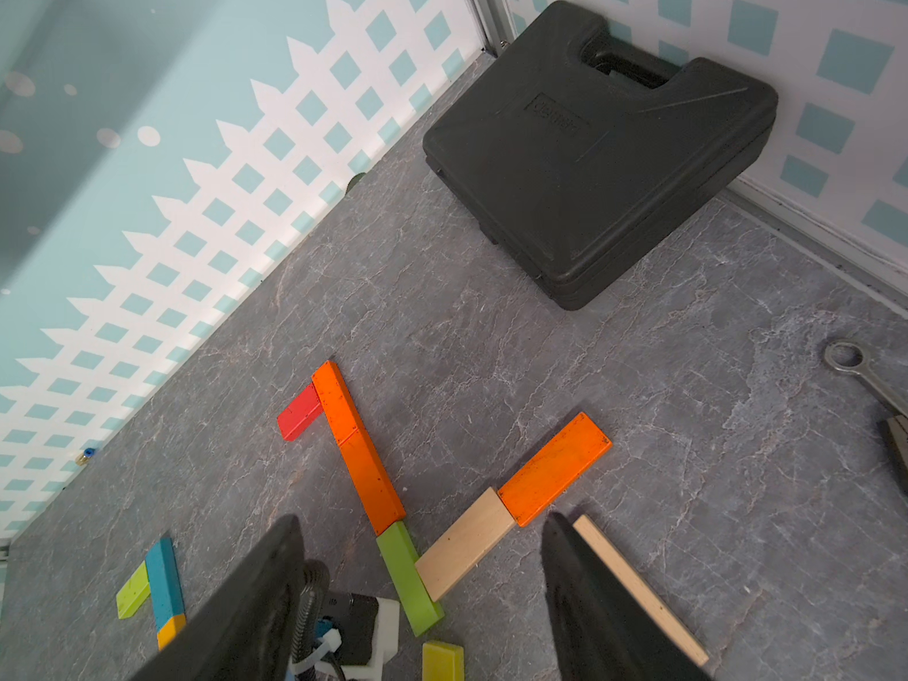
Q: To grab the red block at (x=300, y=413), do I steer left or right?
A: Pretty sure it's left.
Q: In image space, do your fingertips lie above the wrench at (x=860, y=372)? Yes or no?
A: No.
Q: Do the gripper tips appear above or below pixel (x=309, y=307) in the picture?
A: The gripper tips appear below pixel (x=309, y=307) in the picture.
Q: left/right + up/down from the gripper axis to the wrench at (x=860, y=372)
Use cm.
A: The sideways and vertical offset from the gripper's axis to the wrench at (x=860, y=372) is 26.1 centimetres right and 4.0 centimetres down.
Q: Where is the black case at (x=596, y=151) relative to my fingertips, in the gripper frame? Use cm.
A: You'd move 13.4 centimetres right, 6.6 centimetres up and 26.7 centimetres forward.
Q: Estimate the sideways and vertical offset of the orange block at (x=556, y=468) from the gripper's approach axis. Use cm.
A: Shift 9.8 centimetres right and 13.1 centimetres down.
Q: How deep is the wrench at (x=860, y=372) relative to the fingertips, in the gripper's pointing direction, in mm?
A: 135 millimetres from the fingertips.
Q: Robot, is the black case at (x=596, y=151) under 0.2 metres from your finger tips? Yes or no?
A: No
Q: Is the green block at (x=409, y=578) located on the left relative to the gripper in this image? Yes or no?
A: Yes
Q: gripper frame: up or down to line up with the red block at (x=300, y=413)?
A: In the tool frame, pointing straight at the red block at (x=300, y=413) requires the gripper to move down.
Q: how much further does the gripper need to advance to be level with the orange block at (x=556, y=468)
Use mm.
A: It's 152 millimetres.
